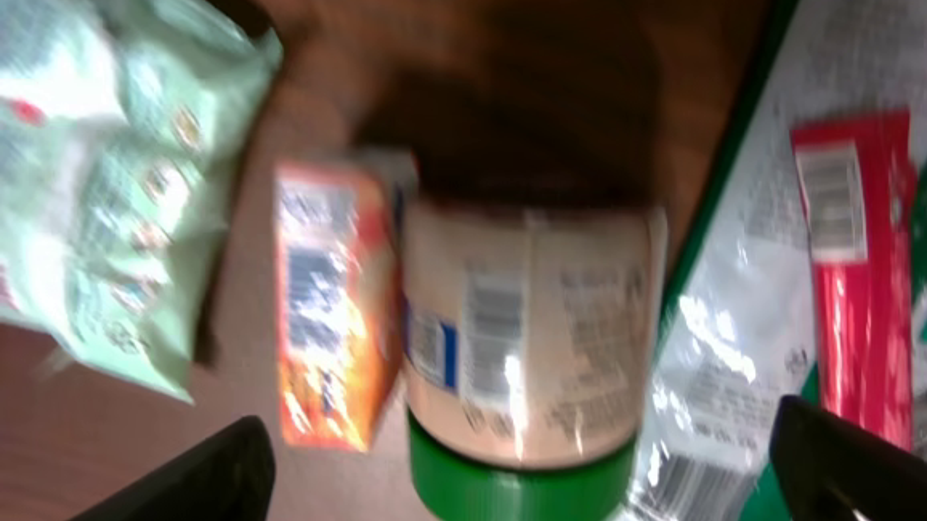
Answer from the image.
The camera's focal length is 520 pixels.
Input: If the robot picked up the green package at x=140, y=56, which horizontal direction would it need to carry it to reach the glossy green plastic lid?
Output: Right.
Input: Gripper fingertips to the red snack bag at x=857, y=173, straight line: at most 10 in?
Output: Yes.
Input: Say whether the red snack bag at x=857, y=173 appears up or down from the glossy green plastic lid in the image.
Output: Up.
Input: Picture the gripper moving 1 in forward the way it points: would its fingertips end up past the glossy green plastic lid?
Output: Yes.
Input: With the glossy green plastic lid as the fixed target, is the green package moved down or up in the image?
Output: Down.
